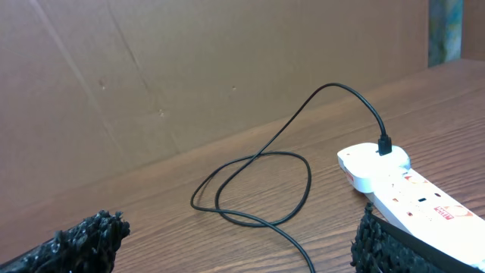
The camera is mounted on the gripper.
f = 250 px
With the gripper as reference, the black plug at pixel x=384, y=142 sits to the right.
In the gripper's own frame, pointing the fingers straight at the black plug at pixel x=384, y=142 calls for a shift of 170 mm to the right and 58 mm down.
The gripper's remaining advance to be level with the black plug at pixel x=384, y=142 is 191 mm.
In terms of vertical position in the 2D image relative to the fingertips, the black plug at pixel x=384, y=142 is further up.
